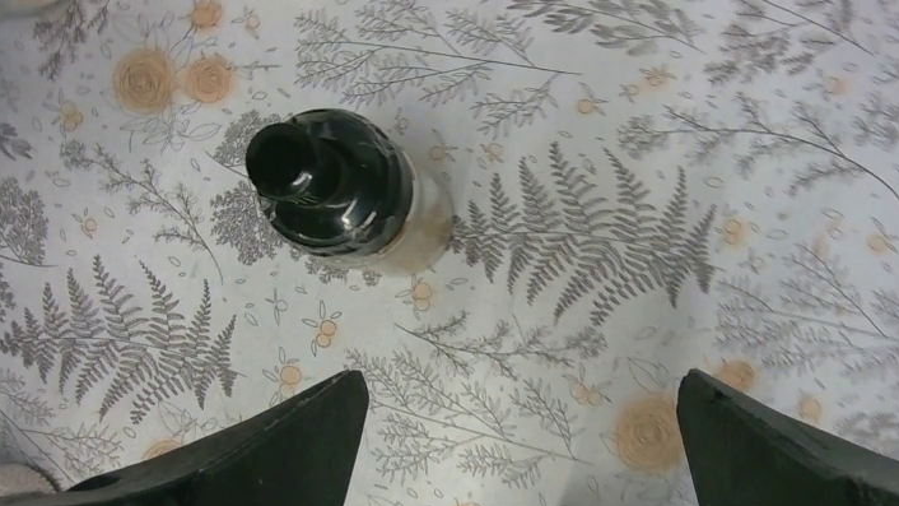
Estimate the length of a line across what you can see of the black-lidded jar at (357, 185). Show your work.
Physical size ≈ 5.4 cm
Endpoints: (298, 247), (395, 146)
Apparent size = √((395 - 298)² + (247 - 146)²) = 140 px
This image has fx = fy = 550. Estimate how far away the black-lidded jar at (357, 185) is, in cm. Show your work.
Distance = focal length · physical size / apparent size = 550 · 5.4 / 140 = 21.2 cm
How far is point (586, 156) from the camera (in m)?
0.310
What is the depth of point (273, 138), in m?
0.176
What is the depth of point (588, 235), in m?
0.311
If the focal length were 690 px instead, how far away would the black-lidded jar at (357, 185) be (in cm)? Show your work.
Distance = focal length · physical size / apparent size = 690 · 5.4 / 140 = 26.6 cm
